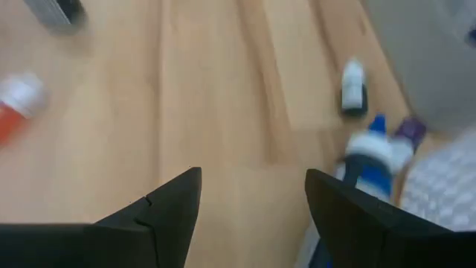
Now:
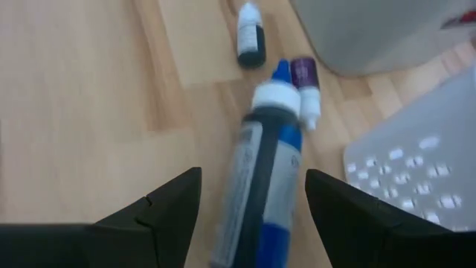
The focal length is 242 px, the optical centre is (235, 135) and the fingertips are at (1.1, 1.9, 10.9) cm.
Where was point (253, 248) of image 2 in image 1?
out of view
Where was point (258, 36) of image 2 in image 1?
[362, 94]
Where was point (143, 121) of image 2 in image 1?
[259, 153]
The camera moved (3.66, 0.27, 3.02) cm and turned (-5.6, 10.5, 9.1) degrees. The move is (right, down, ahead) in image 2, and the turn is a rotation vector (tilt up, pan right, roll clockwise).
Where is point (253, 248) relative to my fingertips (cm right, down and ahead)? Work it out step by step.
Match in image 1: out of view, so can't triangulate
Depth ~ 9.1 cm
Right of the camera = (x - centre x) * depth / focal length = (253 - 235) * 9.1 / 242 = 0.7 cm
Down from the camera = (y - centre y) * depth / focal length = (248 - 135) * 9.1 / 242 = 4.2 cm
From the fingertips = (right, down, depth) - fingertips = (0.7, 4.2, 9.1) - (1.1, 1.9, 10.9) = (-0.4, 2.3, -1.8) cm
Is that point where the fingertips would close? maybe
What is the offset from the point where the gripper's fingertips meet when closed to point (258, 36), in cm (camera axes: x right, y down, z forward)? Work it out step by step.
Match in image 1: (362, 94)
Lens distortion: small
Without the rotation = (362, 94) rotated by (5.6, -10.5, -9.1) degrees = (303, 58)
Parallax in x = 303 - 258 = 45 px
Pixels from centre = 303 - 235 = 68 px
Depth = (focal length * move right - pixels from centre * move ahead) / parallax = (242 * 3.66 - 68 * 3.02) / 45 = (885.72 - 205.36) / 45 = 680.36 / 45 = 15.1 cm
Right of the camera = (x - centre x) * depth / focal length = (258 - 235) * 15.1 / 242 = 1.4 cm
Down from the camera = (y - centre y) * depth / focal length = (36 - 135) * 15.1 / 242 = -6.2 cm
From the fingertips = (right, down, depth) - fingertips = (1.4, -6.2, 15.1) - (1.1, 1.9, 10.9) = (0.3, -8.1, 4.2) cm
Is that point where the fingertips would close? no
